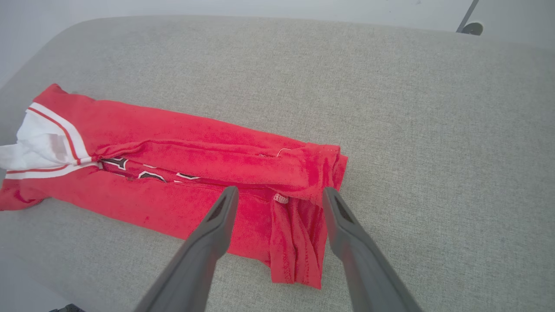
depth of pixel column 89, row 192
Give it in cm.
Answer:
~23.3 cm
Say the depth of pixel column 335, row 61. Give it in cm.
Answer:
~29.5 cm
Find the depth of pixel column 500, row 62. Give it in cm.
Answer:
~27.6 cm
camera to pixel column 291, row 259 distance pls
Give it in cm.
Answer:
~17.7 cm
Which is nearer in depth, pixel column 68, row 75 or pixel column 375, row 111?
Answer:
pixel column 375, row 111
